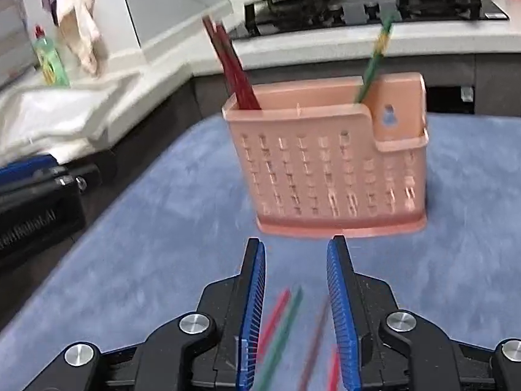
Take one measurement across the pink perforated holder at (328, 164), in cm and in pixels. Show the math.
Actual size ≈ 17.8 cm
Edge pixels: (242, 165), (425, 151)
Apparent size = sqrt((425 - 242)^2 + (165 - 151)^2) = 184 px
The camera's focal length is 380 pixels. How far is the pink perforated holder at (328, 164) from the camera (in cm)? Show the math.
Distance from the camera = focal length * actual size / apparent size = 380 * 17.8 / 184 = 36.8 cm
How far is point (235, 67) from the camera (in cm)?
38.0
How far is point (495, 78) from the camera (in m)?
0.74
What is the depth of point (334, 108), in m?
0.32
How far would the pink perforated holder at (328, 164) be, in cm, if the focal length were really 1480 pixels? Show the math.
Distance from the camera = focal length * actual size / apparent size = 1480 * 17.8 / 184 = 143.2 cm
